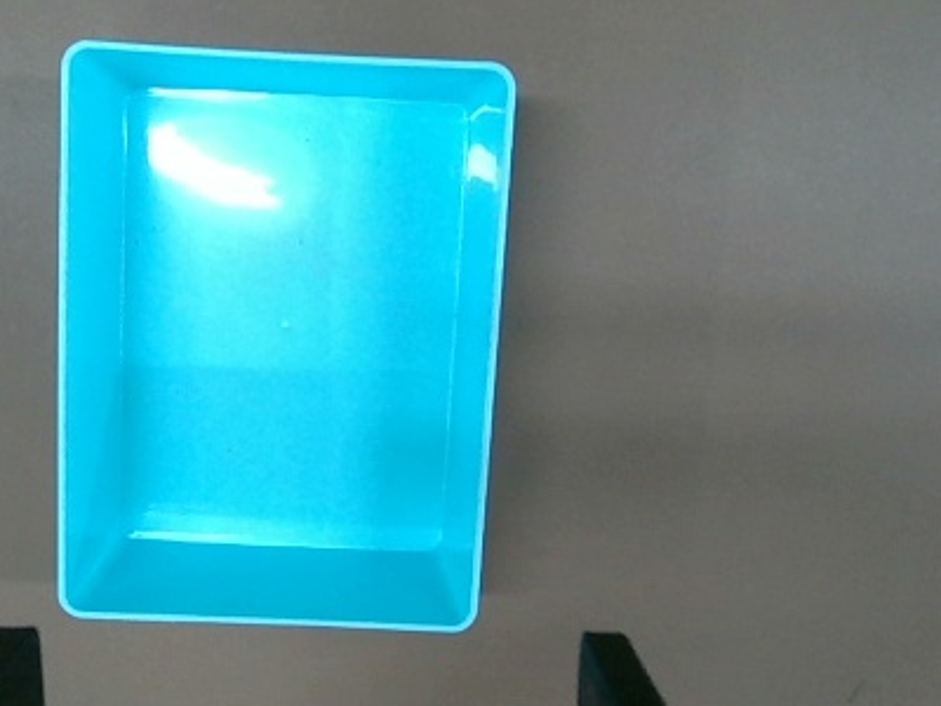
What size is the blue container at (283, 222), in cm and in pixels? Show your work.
Real size ~ 32.9 cm
Opposite edges: (269, 621), (290, 54)
Size in the image = sqrt((290 - 269)**2 + (621 - 54)**2) = 567 px
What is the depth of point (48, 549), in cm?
61.9
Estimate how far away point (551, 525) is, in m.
0.628
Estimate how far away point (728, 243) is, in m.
0.604
